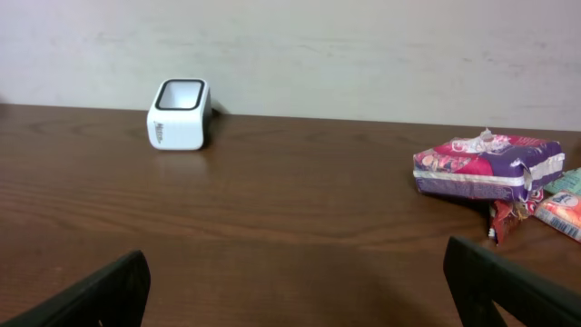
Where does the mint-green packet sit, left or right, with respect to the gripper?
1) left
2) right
2) right
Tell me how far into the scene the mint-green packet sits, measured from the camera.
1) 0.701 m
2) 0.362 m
2) 0.362 m
